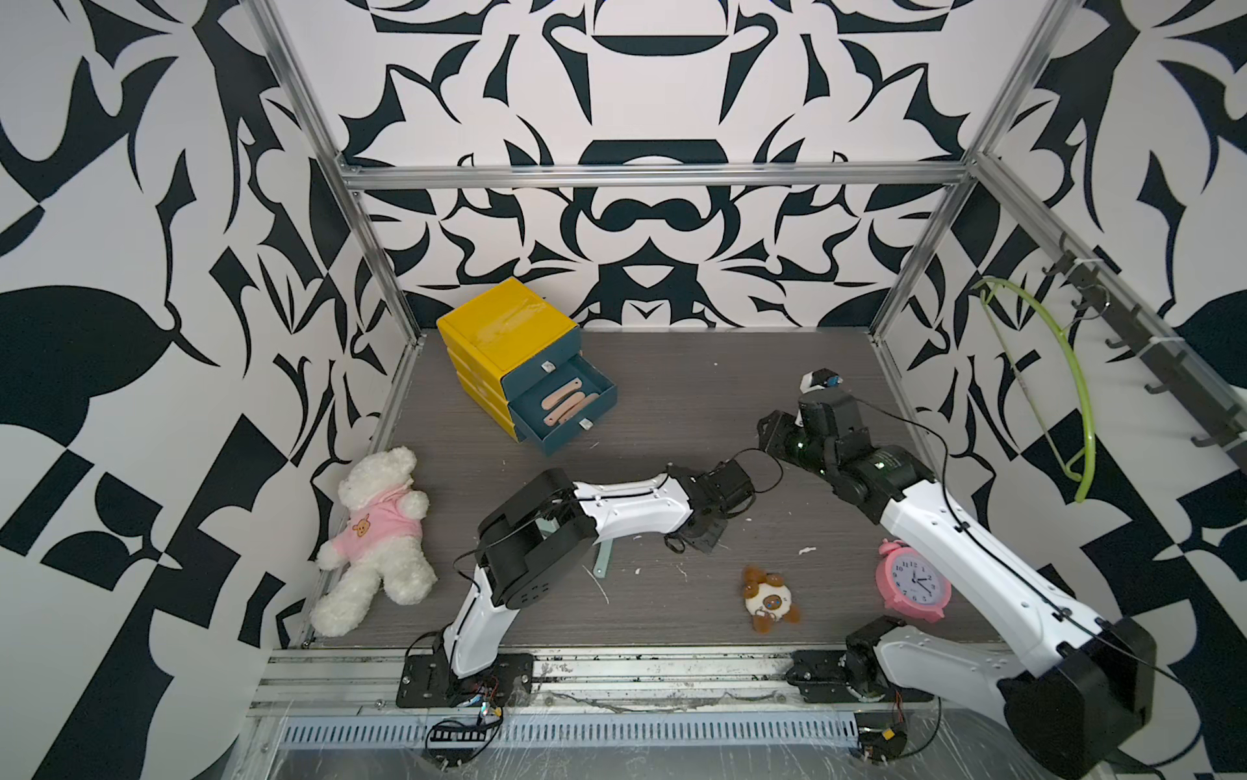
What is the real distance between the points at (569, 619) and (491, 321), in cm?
54.8
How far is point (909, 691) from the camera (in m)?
0.745
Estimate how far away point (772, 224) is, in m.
1.058
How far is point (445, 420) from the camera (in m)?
1.063
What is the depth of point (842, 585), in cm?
84.7
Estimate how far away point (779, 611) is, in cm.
79.0
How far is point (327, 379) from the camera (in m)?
0.938
